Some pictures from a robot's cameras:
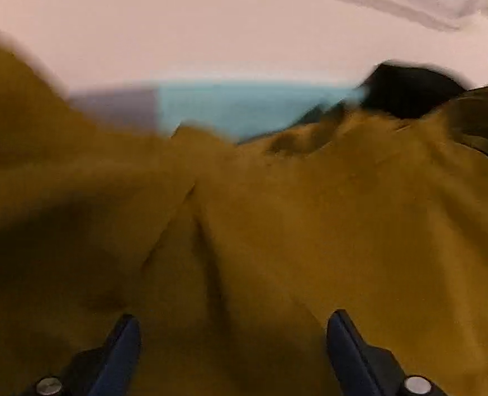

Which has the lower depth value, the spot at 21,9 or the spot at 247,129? the spot at 21,9
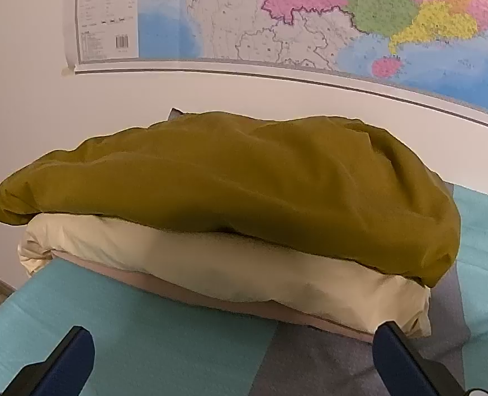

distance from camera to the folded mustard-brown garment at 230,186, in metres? 0.232 meters
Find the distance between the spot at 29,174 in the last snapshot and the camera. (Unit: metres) 0.298 meters
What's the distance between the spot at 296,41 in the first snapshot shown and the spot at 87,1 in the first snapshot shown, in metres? 0.157 meters
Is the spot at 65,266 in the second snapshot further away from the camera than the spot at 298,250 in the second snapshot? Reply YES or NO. YES
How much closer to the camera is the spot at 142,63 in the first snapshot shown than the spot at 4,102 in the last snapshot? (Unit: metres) 0.435 meters
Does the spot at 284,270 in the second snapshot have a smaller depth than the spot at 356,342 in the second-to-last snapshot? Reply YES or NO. NO
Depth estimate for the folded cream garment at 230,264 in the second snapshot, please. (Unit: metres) 0.225 meters
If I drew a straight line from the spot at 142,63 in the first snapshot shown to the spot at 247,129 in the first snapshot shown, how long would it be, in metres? 0.098 meters
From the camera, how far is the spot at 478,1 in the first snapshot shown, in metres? 0.255 meters
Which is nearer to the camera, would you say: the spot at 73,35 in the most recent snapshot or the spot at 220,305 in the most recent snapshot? the spot at 220,305 in the most recent snapshot
